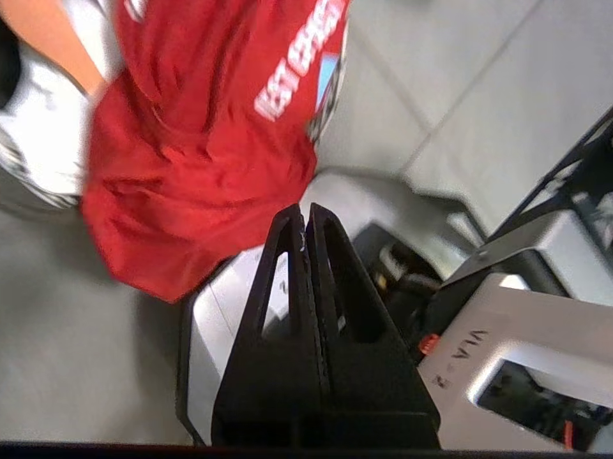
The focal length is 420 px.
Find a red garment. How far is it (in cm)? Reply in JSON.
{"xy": [203, 153], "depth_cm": 34.8}
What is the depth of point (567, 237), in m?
0.38
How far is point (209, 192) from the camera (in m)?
0.35
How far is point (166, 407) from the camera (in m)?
0.70
